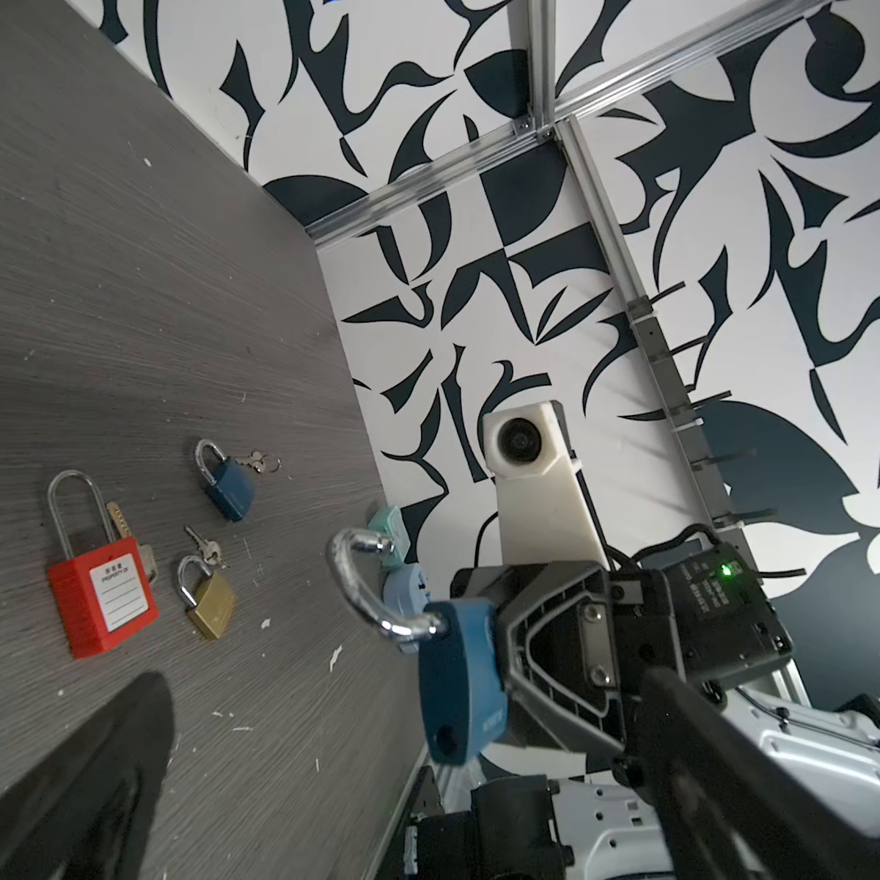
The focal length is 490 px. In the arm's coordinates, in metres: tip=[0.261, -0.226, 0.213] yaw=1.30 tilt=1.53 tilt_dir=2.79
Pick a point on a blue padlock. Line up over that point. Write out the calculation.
Blue padlock: pixel (463, 686)
Spot straight below the gripper: left of the image
Gap right in the image ≈ 0.035 m
Gap up in the image ≈ 0.021 m
Image right, in the arm's axes = (cos(yaw), sin(yaw)) = (cos(1.30), sin(1.30)) = (0.267, 0.964)
Image up, in the arm's axes = (-sin(yaw), cos(yaw)) = (-0.964, 0.267)
Move = gap right × image right + gap up × image up = 0.035 × (0.267, 0.964) + 0.021 × (-0.964, 0.267) = (-0.011, 0.039) m
New position = tip + move = (0.261, -0.226) + (-0.011, 0.039) = (0.250, -0.187) m
Distance to move = √((-0.011)² + 0.039²) = 0.041 m
Lined up before moving (within 0.02 m)? 0.041 ≥ 0.02, so no
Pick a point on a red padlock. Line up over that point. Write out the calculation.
Red padlock: pixel (104, 598)
Spot straight below the gripper: left of the image
Gap right in the image ≈ 0.036 m
Gap up in the image ≈ 0.114 m
Image right, in the arm's axes = (cos(yaw), sin(yaw)) = (cos(1.30), sin(1.30)) = (0.267, 0.964)
Image up, in the arm's axes = (-sin(yaw), cos(yaw)) = (-0.964, 0.267)
Move = gap right × image right + gap up × image up = 0.036 × (0.267, 0.964) + 0.114 × (-0.964, 0.267) = (-0.100, 0.065) m
New position = tip + move = (0.261, -0.226) + (-0.100, 0.065) = (0.161, -0.161) m
Distance to move = √((-0.100)² + 0.065²) = 0.119 m
Lined up before moving (within 0.02 m)? 0.119 ≥ 0.02, so no
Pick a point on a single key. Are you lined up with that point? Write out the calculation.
Single key: pixel (119, 521)
Spot straight below the gripper: left of the image
Gap right in the image ≈ 0.029 m
Gap up in the image ≈ 0.166 m
Image right, in the arm's axes = (cos(yaw), sin(yaw)) = (cos(1.30), sin(1.30)) = (0.267, 0.964)
Image up, in the arm's axes = (-sin(yaw), cos(yaw)) = (-0.964, 0.267)
Move = gap right × image right + gap up × image up = 0.029 × (0.267, 0.964) + 0.166 × (-0.964, 0.267) = (-0.152, 0.072) m
New position = tip + move = (0.261, -0.226) + (-0.152, 0.072) = (0.109, -0.154) m
Distance to move = √((-0.152)² + 0.072²) = 0.168 m
Lined up (within 0.02 m)? 0.168 ≥ 0.02, so no
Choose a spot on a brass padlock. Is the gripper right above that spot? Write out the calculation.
Brass padlock: pixel (212, 602)
Spot straight below the gripper: left of the image
Gap right in the image ≈ 0.109 m
Gap up in the image ≈ 0.168 m
Image right, in the arm's axes = (cos(yaw), sin(yaw)) = (cos(1.30), sin(1.30)) = (0.267, 0.964)
Image up, in the arm's axes = (-sin(yaw), cos(yaw)) = (-0.964, 0.267)
Move = gap right × image right + gap up × image up = 0.109 × (0.267, 0.964) + 0.168 × (-0.964, 0.267) = (-0.133, 0.150) m
New position = tip + move = (0.261, -0.226) + (-0.133, 0.150) = (0.128, -0.076) m
Distance to move = √((-0.133)² + 0.150²) = 0.200 m
Lined up (within 0.02 m)? 0.200 ≥ 0.02, so no
